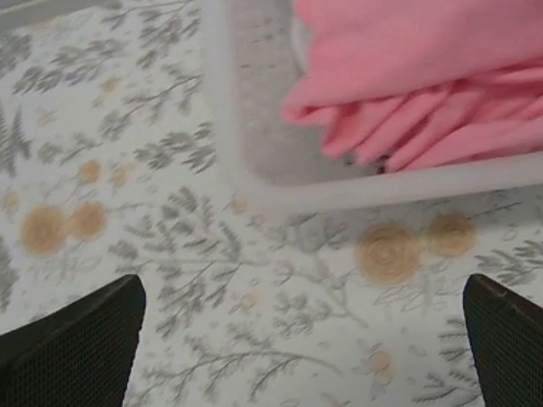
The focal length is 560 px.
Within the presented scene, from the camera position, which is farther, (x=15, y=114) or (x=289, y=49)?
(x=15, y=114)

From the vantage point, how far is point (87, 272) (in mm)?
416

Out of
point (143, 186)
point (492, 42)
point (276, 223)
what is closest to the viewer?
point (492, 42)

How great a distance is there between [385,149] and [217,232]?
0.159 m

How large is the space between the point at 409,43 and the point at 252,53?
97 millimetres

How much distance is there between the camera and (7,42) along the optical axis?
1.618 feet

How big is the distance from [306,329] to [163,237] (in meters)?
0.122

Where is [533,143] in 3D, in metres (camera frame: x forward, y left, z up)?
(0.230, -0.111, 0.025)

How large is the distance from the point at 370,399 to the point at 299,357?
51mm

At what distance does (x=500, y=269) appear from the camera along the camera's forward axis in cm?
32.2

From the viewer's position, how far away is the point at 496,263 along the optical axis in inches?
12.75

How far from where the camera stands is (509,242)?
1.062 ft

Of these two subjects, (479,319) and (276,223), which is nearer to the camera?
(479,319)

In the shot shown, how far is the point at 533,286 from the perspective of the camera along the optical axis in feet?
1.032

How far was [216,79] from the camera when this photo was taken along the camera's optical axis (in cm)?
29.1

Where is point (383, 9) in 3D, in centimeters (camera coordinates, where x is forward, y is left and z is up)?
(24.9, -5.0, 8.7)

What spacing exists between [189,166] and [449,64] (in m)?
0.217

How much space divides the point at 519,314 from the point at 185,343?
0.300 metres

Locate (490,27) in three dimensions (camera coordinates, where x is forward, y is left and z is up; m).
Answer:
(0.227, -0.090, 0.072)

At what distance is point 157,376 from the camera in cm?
38.1

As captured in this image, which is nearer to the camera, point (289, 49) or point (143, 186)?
point (289, 49)

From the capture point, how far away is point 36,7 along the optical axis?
19.38 inches

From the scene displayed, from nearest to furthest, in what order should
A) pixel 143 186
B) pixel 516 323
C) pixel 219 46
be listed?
pixel 516 323 → pixel 219 46 → pixel 143 186
